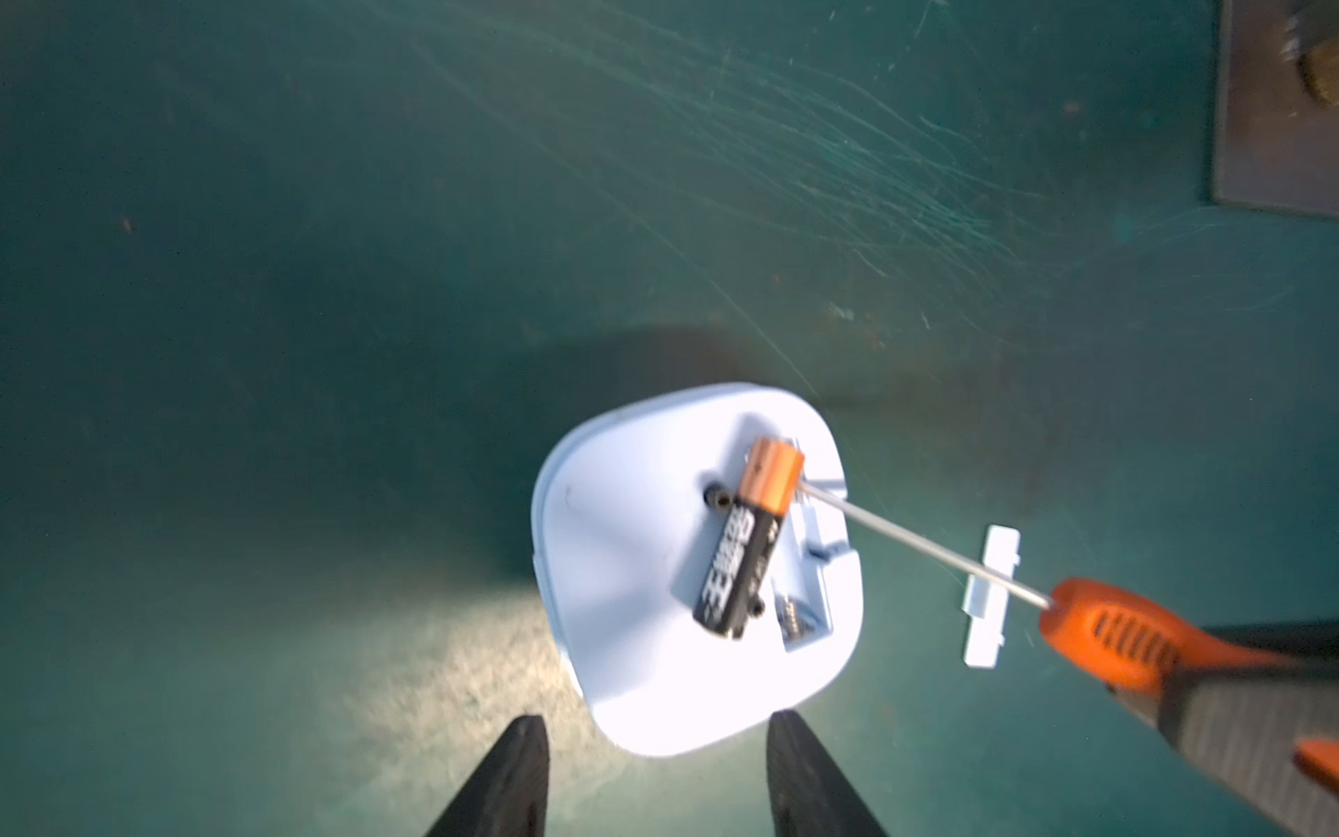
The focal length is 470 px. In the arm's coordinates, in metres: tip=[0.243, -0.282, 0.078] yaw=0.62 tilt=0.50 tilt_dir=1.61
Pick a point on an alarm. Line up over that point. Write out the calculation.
Alarm: at (623, 552)
Spot straight below the gripper: (631, 653)
Offset right in the image: about -0.001 m
Offset up in the image: about 0.024 m
Image right, in the arm's axes = (cos(yaw), sin(yaw)) = (cos(0.62), sin(0.62)) = (0.814, 0.581)
Image up, in the arm's axes = (-sin(yaw), cos(yaw)) = (-0.581, 0.814)
Move = offset right * image right + offset up * image up = -0.001 * (0.814, 0.581) + 0.024 * (-0.581, 0.814) = (-0.015, 0.019) m
New position = tip + move = (0.243, -0.282) + (-0.015, 0.019) = (0.228, -0.263) m
Length of the move = sqrt((-0.015)^2 + 0.019^2) = 0.024 m
Lined up to begin with (within 0.02 m)? 0.024 >= 0.02, so no
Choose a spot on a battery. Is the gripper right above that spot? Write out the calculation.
Battery: at (747, 543)
Spot straight below the gripper: (631, 653)
Offset right in the image: about 0.028 m
Offset up in the image: about 0.028 m
Image right, in the arm's axes = (cos(yaw), sin(yaw)) = (cos(0.62), sin(0.62)) = (0.814, 0.581)
Image up, in the arm's axes = (-sin(yaw), cos(yaw)) = (-0.581, 0.814)
Move = offset right * image right + offset up * image up = 0.028 * (0.814, 0.581) + 0.028 * (-0.581, 0.814) = (0.007, 0.039) m
New position = tip + move = (0.243, -0.282) + (0.007, 0.039) = (0.250, -0.243) m
Length of the move = sqrt(0.007^2 + 0.039^2) = 0.040 m
Lined up (within 0.02 m)? 0.040 >= 0.02, so no
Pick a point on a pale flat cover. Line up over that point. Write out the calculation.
Pale flat cover: at (989, 602)
Spot straight below the gripper: (631, 653)
Offset right in the image: about 0.168 m
Offset up in the image: about -0.016 m (measured parallel to the ground, though from here the point appears above the landing spot)
Image right, in the arm's axes = (cos(yaw), sin(yaw)) = (cos(0.62), sin(0.62)) = (0.814, 0.581)
Image up, in the arm's axes = (-sin(yaw), cos(yaw)) = (-0.581, 0.814)
Move = offset right * image right + offset up * image up = 0.168 * (0.814, 0.581) + (-0.016) * (-0.581, 0.814) = (0.146, 0.085) m
New position = tip + move = (0.243, -0.282) + (0.146, 0.085) = (0.389, -0.197) m
Length of the move = sqrt(0.146^2 + 0.085^2) = 0.169 m
Lined up to begin with (within 0.02 m)? 0.169 >= 0.02, so no
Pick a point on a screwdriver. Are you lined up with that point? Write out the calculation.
Screwdriver: at (1116, 637)
Spot straight below the gripper: (631, 653)
Offset right in the image: about 0.094 m
Offset up in the image: about 0.014 m
Image right, in the arm's axes = (cos(yaw), sin(yaw)) = (cos(0.62), sin(0.62)) = (0.814, 0.581)
Image up, in the arm's axes = (-sin(yaw), cos(yaw)) = (-0.581, 0.814)
Move = offset right * image right + offset up * image up = 0.094 * (0.814, 0.581) + 0.014 * (-0.581, 0.814) = (0.068, 0.066) m
New position = tip + move = (0.243, -0.282) + (0.068, 0.066) = (0.311, -0.216) m
Length of the move = sqrt(0.068^2 + 0.066^2) = 0.095 m
Lined up (within 0.02 m)? 0.095 >= 0.02, so no
